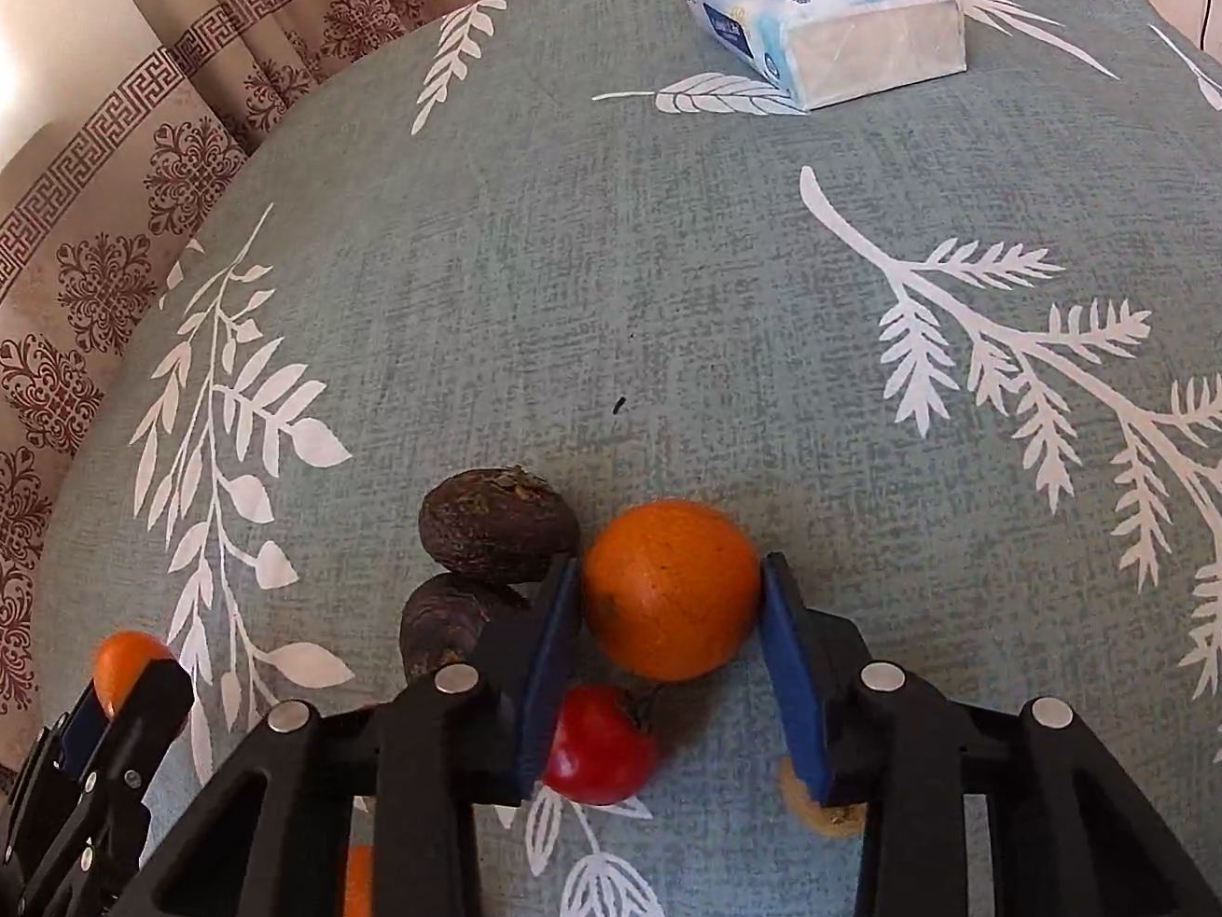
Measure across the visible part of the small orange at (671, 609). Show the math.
True span ~ 3.8 cm
Edge pixels: (671, 499), (671, 680)
Span in pixels = 680 - 499 = 181 px
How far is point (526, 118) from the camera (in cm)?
26.6
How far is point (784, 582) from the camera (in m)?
0.107
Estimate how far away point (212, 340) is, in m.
0.257
